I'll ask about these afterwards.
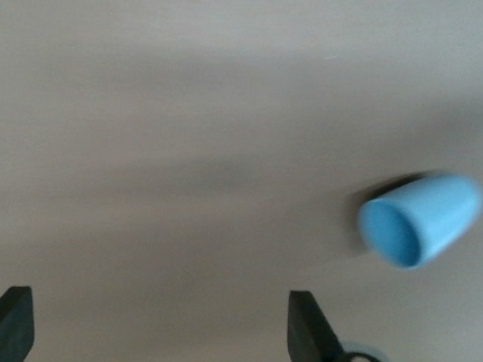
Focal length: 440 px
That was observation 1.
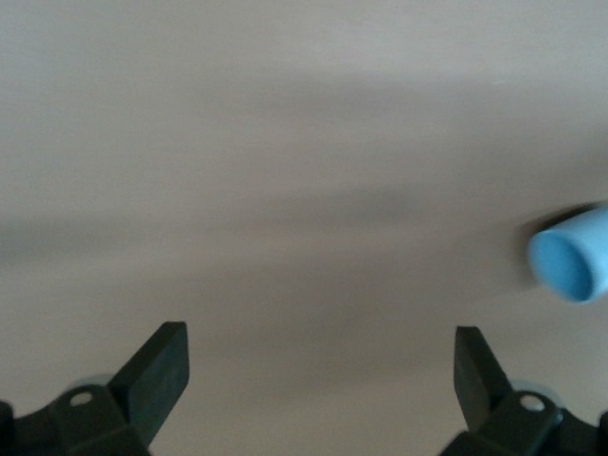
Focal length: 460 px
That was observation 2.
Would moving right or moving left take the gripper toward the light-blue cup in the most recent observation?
right
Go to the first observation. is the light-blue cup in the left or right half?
right
